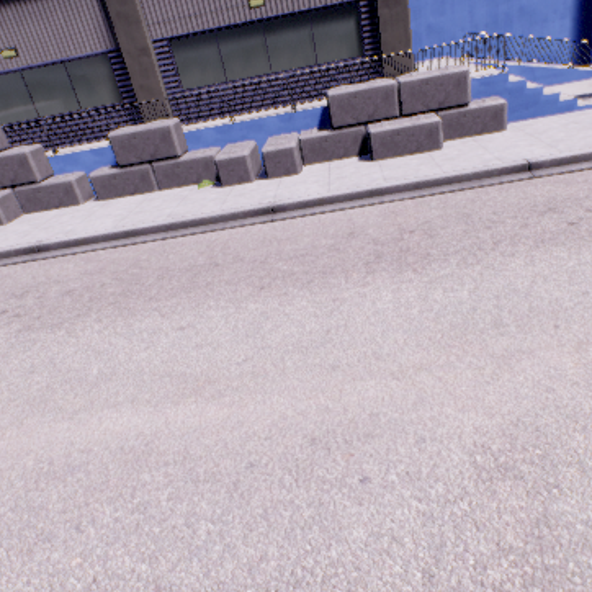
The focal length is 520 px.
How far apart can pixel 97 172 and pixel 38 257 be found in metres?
4.43

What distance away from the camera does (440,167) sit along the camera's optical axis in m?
13.0

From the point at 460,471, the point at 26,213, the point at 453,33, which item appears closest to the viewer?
the point at 460,471

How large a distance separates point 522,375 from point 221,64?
611 inches

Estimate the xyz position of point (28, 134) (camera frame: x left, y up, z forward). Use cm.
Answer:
(902, 534, 1906)

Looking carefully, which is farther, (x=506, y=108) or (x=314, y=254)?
(x=506, y=108)

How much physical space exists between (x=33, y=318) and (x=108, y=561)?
664 cm

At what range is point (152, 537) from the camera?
179 inches

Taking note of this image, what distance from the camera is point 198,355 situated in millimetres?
7393

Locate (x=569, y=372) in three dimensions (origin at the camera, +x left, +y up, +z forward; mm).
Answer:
(-2966, -837, 5425)

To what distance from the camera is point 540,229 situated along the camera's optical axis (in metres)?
9.07

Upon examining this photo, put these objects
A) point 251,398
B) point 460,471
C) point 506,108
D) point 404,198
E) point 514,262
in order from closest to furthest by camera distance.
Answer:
point 460,471, point 251,398, point 514,262, point 404,198, point 506,108

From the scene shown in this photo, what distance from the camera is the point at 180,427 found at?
5940 mm

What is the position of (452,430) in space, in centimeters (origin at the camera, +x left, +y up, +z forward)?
(-155, -135, 498)

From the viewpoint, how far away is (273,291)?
8876 millimetres

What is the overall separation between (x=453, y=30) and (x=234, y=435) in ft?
78.9

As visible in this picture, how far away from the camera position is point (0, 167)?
1679 centimetres

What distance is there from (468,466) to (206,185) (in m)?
13.2

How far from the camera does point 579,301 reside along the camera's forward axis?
6.68 metres

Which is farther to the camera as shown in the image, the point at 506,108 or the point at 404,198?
the point at 506,108

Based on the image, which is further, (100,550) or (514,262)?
(514,262)

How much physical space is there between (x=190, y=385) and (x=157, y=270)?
4.78 meters

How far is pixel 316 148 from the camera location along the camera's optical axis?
52.2 ft
